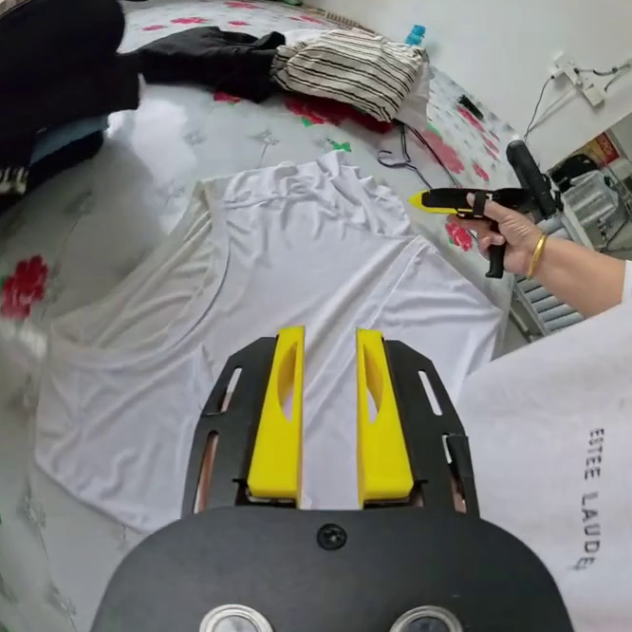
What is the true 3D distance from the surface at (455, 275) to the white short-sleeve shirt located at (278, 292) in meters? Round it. 0.30 metres.
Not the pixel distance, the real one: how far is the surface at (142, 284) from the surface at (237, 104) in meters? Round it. 0.40 metres.
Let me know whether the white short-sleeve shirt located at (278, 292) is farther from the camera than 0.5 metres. No.
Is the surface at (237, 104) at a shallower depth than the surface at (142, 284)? No.
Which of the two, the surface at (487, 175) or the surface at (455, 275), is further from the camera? The surface at (487, 175).
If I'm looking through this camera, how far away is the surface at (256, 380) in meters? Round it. 0.09 metres.
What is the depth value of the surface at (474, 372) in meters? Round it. 0.34 metres.
